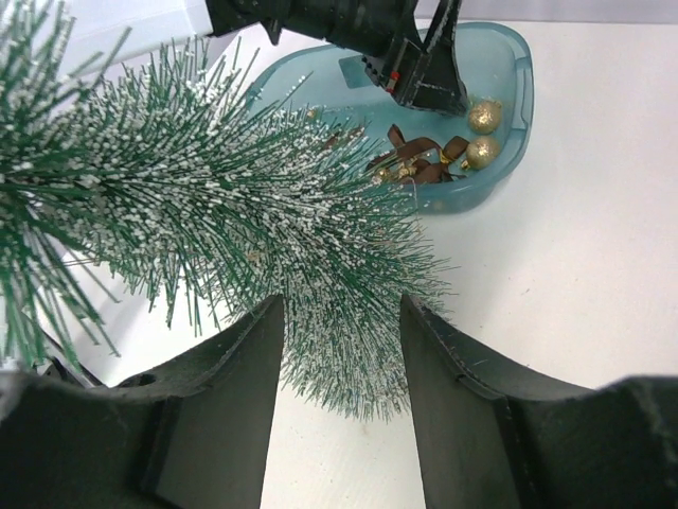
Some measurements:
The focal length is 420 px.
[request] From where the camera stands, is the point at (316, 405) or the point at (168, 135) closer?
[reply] the point at (168, 135)
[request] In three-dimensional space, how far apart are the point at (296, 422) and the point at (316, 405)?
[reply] 28 mm
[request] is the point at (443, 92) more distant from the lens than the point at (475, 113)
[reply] no
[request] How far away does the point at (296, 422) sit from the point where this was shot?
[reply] 432 mm
